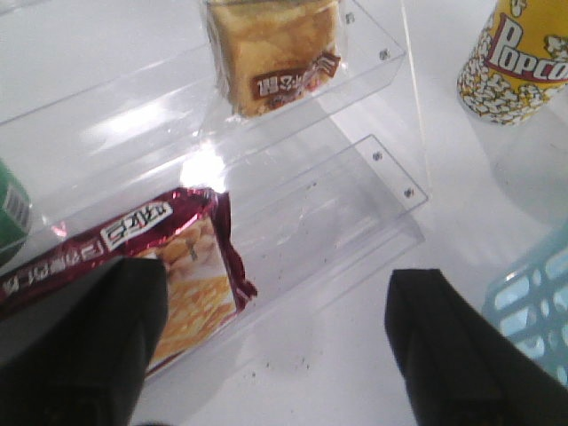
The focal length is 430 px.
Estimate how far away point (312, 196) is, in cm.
40.3
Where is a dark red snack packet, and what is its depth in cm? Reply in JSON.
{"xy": [192, 280], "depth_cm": 26.6}
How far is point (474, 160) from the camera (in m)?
0.44
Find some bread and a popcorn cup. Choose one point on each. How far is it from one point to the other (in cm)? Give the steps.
Bread: at (271, 53), depth ≈ 26.4 cm
Popcorn cup: at (519, 62), depth ≈ 39.2 cm
Gap across the image ≈ 22.0 cm
Depth gap = 39.2 − 26.4 = 12.8 cm
Distance = √(gap across the image² + depth gap²) = √(22.0² + 12.8²) = 25.5 cm
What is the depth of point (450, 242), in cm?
39.4
